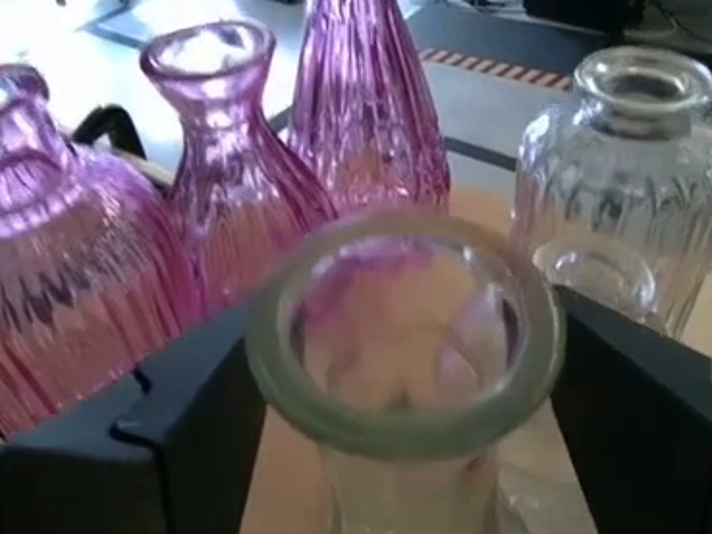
[request] If a robot told to pick up whichever of the smaller pink bottle vase at [247, 197] or the tall pink ribbed vase at [363, 128] is on the right grabbed the wrong one, which did it grab?
[reply] The smaller pink bottle vase
[request] With a horizontal ruler's zero at the left edge of the photo, which has the larger reading, the tall pink ribbed vase at [363, 128] or the smaller pink bottle vase at [247, 197]?
[reply] The tall pink ribbed vase
